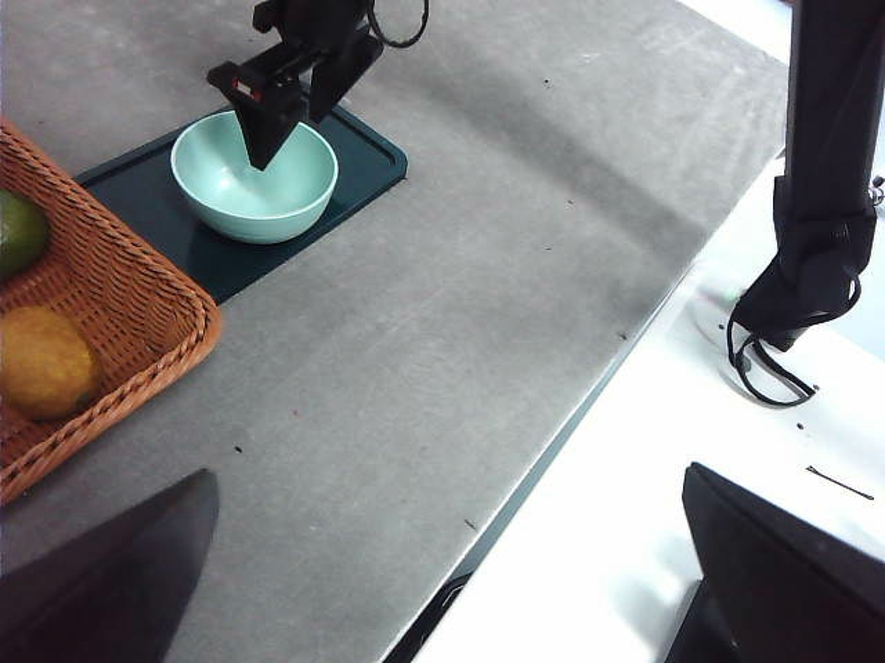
Tell me whether the orange-brown fruit located at [42, 362] sits left of the fingers. Reply YES or NO. Answer: YES
Tell me the along-axis distance from the gripper's tips to the orange-brown fruit located at [42, 362]. A rough figure will do. Answer in a sentence. Answer: The forward distance from the fingertips along the gripper's axis to the orange-brown fruit located at [42, 362] is 222 millimeters.
